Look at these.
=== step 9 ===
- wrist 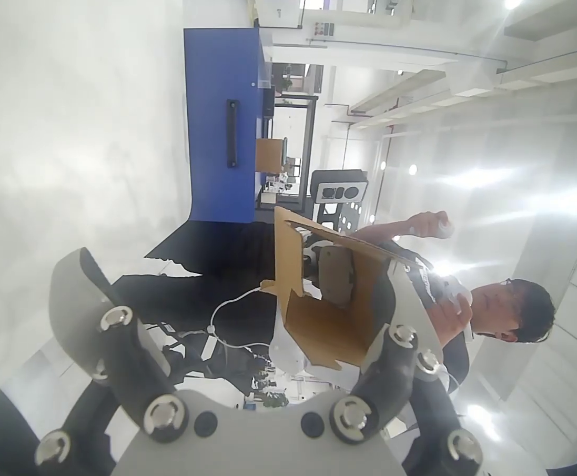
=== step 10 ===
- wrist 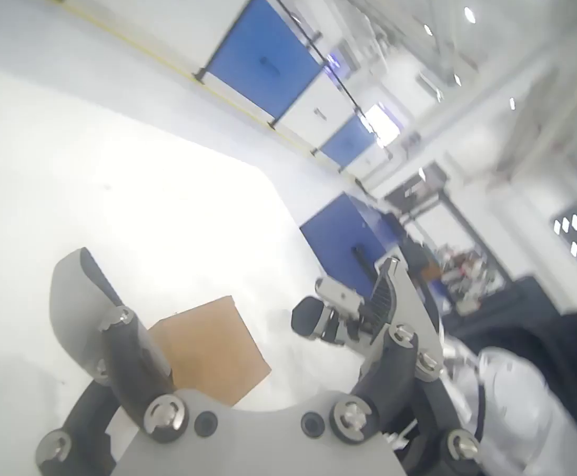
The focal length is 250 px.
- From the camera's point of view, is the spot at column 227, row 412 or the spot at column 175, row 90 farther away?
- The spot at column 175, row 90
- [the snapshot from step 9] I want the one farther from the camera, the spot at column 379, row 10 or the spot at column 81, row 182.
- The spot at column 379, row 10
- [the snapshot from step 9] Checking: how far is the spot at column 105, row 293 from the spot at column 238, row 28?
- ~603 millimetres
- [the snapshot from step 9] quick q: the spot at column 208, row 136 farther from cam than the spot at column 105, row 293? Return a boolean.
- True
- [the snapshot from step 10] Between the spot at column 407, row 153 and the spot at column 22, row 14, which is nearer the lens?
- The spot at column 22, row 14
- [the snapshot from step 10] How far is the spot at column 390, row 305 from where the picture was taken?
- ~104 millimetres
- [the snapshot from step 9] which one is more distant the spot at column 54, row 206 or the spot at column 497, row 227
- The spot at column 497, row 227
